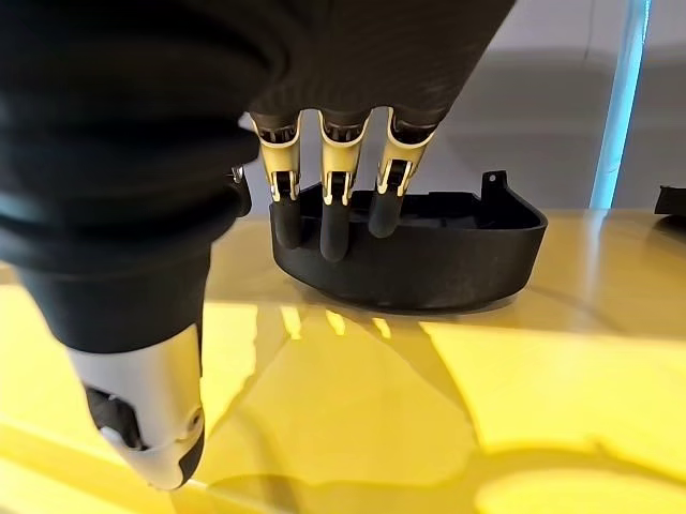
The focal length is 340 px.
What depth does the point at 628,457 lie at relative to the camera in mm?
113

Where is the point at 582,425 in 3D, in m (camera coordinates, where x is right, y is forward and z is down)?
(0.096, 0.126, 0.057)

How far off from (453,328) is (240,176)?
14.4 centimetres

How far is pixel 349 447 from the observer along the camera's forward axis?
0.391ft

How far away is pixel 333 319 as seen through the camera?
7.66 inches

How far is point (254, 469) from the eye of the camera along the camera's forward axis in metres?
0.112

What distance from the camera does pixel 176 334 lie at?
67 millimetres

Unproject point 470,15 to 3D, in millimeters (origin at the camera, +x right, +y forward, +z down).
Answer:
(26, 62, -48)

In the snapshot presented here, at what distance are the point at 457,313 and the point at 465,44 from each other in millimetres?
154

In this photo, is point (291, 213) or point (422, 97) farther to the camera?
point (291, 213)

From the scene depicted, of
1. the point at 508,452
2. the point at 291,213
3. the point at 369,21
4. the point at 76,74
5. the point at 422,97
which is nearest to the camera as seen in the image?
the point at 76,74

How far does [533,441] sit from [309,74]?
0.137 metres

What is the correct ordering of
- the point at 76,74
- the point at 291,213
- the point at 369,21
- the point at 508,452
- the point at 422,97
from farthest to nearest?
the point at 291,213 → the point at 508,452 → the point at 422,97 → the point at 369,21 → the point at 76,74

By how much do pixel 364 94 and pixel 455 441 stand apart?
116 mm

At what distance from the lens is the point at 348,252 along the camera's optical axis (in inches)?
7.12

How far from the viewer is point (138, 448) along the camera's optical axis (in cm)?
7.3

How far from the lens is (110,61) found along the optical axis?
0.130 feet

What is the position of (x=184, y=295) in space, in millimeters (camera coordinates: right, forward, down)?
(-27, 64, 4)

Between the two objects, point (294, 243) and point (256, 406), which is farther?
point (294, 243)

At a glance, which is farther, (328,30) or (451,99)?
(451,99)

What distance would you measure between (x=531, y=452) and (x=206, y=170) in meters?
0.134

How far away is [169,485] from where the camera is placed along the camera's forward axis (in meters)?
0.084
